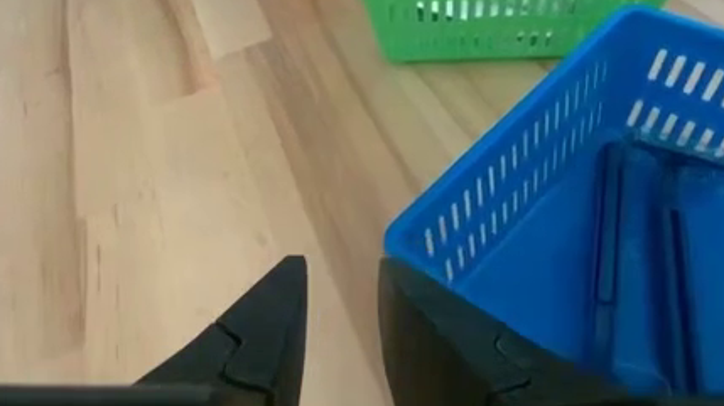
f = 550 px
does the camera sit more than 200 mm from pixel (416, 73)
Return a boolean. True
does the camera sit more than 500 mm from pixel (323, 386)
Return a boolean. False
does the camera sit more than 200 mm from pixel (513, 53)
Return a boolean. True
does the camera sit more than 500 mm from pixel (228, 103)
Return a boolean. False
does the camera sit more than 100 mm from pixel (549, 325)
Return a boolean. True
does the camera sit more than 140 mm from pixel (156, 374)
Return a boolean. False
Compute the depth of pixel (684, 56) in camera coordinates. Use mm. Its depth is about 225 mm.
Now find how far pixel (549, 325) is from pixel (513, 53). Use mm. About 150 mm.
